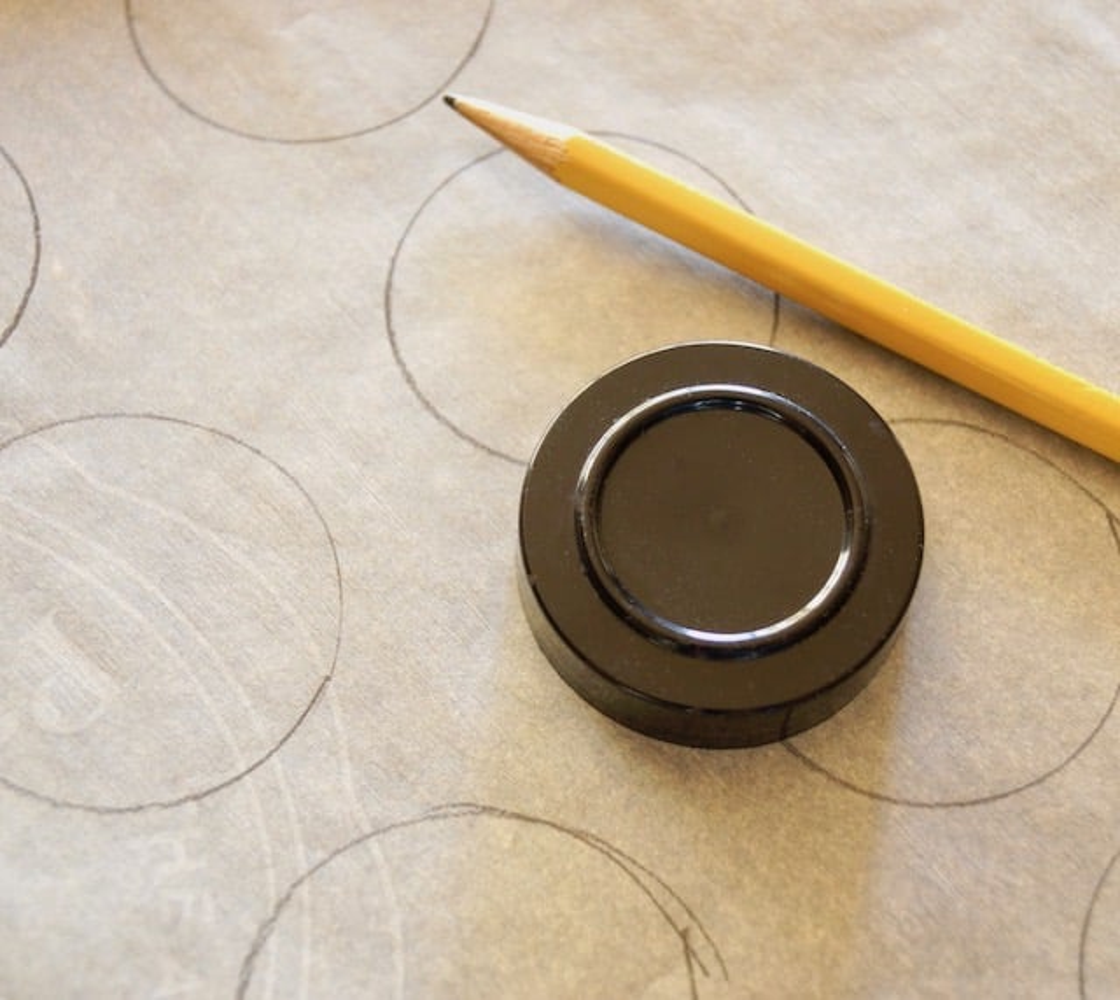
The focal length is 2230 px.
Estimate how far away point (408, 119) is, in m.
0.318
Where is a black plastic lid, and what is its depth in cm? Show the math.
Location: (720, 543)
Edge pixels: (573, 687), (863, 400)
Size in the image = sqrt((863 - 573)**2 + (687 - 400)**2) = 408 px
True size ~ 5.1 cm
Depth = focal length * true size / size in the image = 2230 * 5.1 / 408 = 27.9 cm
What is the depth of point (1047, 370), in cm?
29.7
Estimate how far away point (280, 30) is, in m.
0.322
